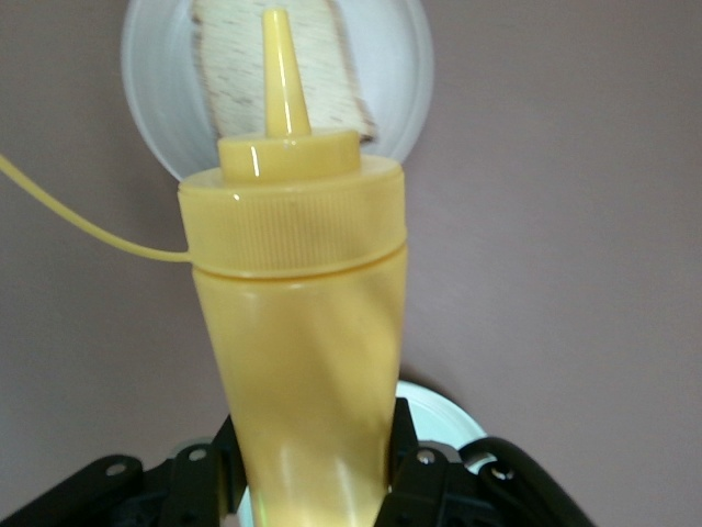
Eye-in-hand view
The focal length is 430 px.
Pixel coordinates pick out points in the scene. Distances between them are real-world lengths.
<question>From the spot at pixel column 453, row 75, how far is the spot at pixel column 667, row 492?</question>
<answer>Around 37.9 centimetres, point to point.</answer>
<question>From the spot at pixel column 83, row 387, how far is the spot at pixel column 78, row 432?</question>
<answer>Around 3.7 centimetres, point to point.</answer>
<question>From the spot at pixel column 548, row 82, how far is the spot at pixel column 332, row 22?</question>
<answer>Around 16.2 centimetres, point to point.</answer>
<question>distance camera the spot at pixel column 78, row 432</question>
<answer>I'd say 32.6 centimetres.</answer>
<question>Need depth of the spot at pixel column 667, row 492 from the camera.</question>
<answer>Maybe 35.0 centimetres.</answer>
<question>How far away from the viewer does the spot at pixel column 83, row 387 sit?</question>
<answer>Its depth is about 32.2 centimetres.</answer>
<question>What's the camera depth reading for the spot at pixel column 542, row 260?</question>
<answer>Close to 32.4 centimetres.</answer>
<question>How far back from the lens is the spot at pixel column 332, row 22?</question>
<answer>I'd estimate 28.1 centimetres.</answer>
